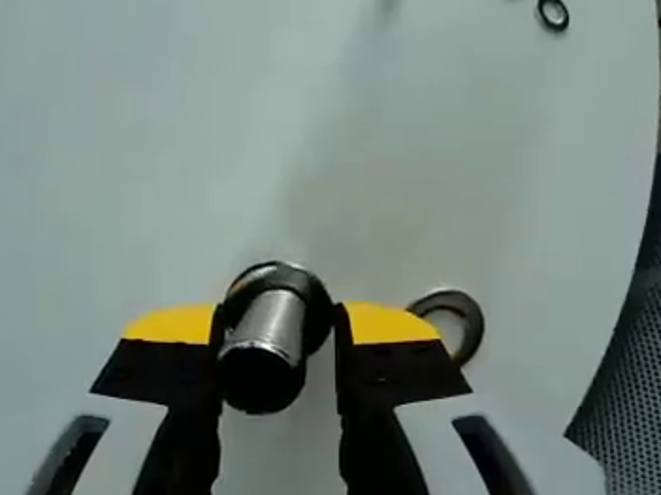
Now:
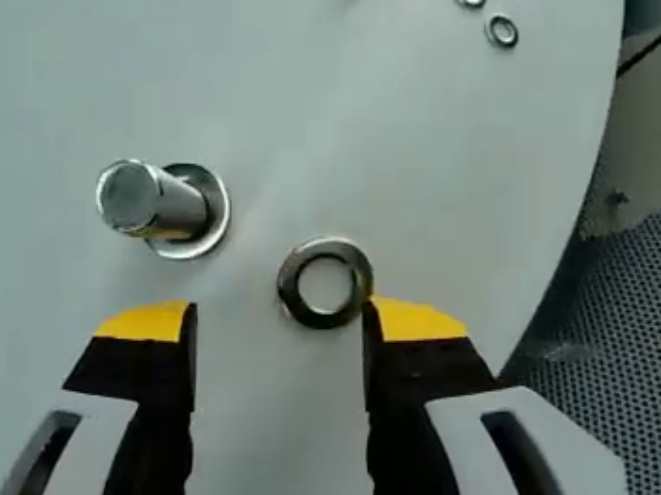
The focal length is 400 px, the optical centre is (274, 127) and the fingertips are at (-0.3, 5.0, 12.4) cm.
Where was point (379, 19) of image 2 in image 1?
[428, 27]
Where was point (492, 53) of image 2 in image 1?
[547, 38]
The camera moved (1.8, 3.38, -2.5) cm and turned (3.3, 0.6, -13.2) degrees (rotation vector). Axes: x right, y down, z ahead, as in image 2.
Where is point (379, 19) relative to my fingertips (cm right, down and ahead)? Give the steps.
Same point in image 1: (428, 27)
Lens distortion: large, but it has little effect on this depth
Without the rotation = (428, 27) rotated by (-3.3, -0.6, 13.2) degrees = (438, 88)
Parallax in y = 88 − 19 = 69 px
Pixels from centre = 88 − 127 = -39 px
Depth = (focal length × move down − pixels from centre × move ahead) / parallax = (400 × 3.38 − (-39) × (-2.5)) / 69 = (1352 − 97.5) / 69 = 1254.5 / 69 = 18.2 cm
Right of the camera ≈ 5.0 cm
Down from the camera ≈ -5.1 cm
Offset = (right, down, depth) − fingertips = (5.0, -5.1, 18.2) − (-0.3, 5.0, 12.4) = (5.3, -10.1, 5.8) cm
Would closing now pinch that exact spot? no
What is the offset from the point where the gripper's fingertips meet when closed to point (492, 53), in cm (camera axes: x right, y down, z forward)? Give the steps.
Same point in image 1: (547, 38)
Lens distortion: too large to triangulate
Depth by eye ≈ 17.1 cm
Right of the camera ≈ 10.5 cm
Down from the camera ≈ -3.6 cm
Offset = (right, down, depth) − fingertips = (10.5, -3.6, 17.1) − (-0.3, 5.0, 12.4) = (10.8, -8.6, 4.7) cm
Would closing now pinch that exact spot? no
